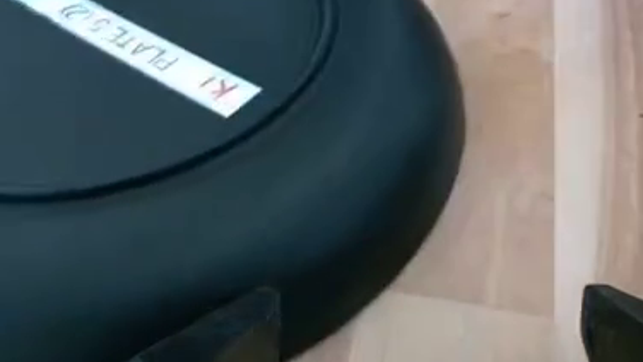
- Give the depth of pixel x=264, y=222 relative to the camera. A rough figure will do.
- Around 4 inches.
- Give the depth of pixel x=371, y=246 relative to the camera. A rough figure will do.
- Around 5 inches.
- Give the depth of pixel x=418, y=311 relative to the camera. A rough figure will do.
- Around 5 inches.
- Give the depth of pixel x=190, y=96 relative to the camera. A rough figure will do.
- Around 5 inches.
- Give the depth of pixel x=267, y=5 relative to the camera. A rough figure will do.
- Around 6 inches.
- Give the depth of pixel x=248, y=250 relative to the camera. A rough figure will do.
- Around 4 inches.
